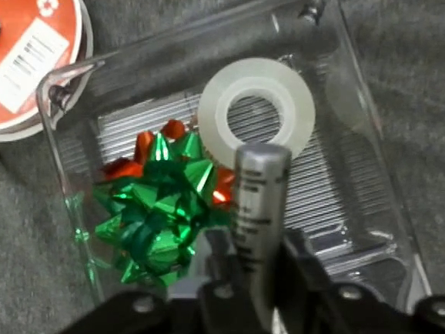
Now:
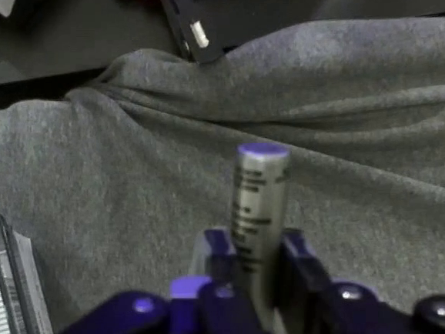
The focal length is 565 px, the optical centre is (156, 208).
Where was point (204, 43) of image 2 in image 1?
out of view
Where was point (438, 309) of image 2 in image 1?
on the gripper
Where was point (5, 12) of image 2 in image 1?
out of view
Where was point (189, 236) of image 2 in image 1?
out of view
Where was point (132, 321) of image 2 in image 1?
on the gripper
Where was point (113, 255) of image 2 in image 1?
out of view
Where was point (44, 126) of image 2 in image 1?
out of view
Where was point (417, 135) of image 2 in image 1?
out of view
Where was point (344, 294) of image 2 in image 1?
on the gripper
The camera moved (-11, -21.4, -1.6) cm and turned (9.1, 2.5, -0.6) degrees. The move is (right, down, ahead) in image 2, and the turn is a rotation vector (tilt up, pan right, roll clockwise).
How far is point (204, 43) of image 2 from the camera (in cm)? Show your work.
Match in image 1: out of view, so can't triangulate
Depth by eye ≈ 32.0 cm
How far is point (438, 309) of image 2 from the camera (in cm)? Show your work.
Match in image 1: it moves with the camera, so can't triangulate
Depth by eye ≈ 11.9 cm
